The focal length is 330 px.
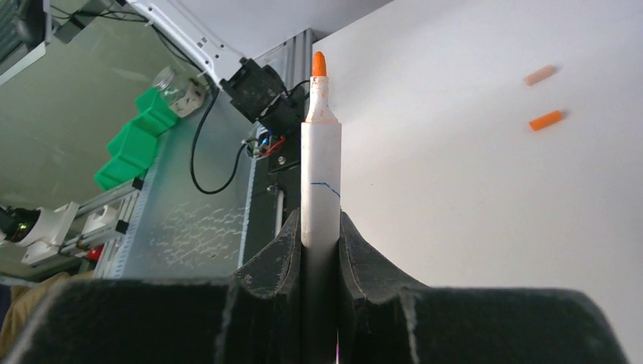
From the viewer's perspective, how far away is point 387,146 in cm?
48.5

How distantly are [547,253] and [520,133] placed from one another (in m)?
0.149

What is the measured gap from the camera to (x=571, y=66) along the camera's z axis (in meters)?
0.397

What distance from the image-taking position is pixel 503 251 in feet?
1.099

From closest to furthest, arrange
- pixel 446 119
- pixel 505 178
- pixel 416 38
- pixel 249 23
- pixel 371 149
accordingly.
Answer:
pixel 505 178 < pixel 446 119 < pixel 371 149 < pixel 416 38 < pixel 249 23

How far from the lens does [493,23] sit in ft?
1.627

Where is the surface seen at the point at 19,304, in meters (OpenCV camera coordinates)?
(-0.757, 0.304, 0.805)

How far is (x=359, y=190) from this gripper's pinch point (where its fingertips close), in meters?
0.326

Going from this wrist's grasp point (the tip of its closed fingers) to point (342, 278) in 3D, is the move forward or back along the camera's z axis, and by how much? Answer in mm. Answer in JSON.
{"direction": "back", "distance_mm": 66}

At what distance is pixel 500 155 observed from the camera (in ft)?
1.271

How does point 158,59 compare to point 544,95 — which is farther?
point 158,59

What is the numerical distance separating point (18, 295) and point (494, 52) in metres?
1.199

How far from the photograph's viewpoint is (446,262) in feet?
1.179

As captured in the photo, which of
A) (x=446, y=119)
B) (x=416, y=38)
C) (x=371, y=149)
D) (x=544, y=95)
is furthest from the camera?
(x=416, y=38)

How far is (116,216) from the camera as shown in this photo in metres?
0.813

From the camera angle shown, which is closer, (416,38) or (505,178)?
(505,178)

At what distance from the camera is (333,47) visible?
0.698 meters

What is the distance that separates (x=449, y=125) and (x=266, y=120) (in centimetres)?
30.0

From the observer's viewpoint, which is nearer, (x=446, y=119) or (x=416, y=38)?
(x=446, y=119)

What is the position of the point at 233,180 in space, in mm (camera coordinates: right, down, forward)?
(-176, -4, 636)

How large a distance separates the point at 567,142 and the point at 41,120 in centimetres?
209.3

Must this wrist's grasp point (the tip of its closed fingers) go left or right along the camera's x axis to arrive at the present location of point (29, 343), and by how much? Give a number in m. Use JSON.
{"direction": "left", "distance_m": 0.027}

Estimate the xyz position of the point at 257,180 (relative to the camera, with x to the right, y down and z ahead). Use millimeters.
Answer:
(-122, -2, 598)

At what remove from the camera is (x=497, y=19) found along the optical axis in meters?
0.496

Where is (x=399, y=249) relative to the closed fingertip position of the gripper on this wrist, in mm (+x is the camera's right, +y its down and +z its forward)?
(93, 65, 245)

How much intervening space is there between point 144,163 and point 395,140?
680 millimetres

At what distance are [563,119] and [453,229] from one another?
0.586 ft
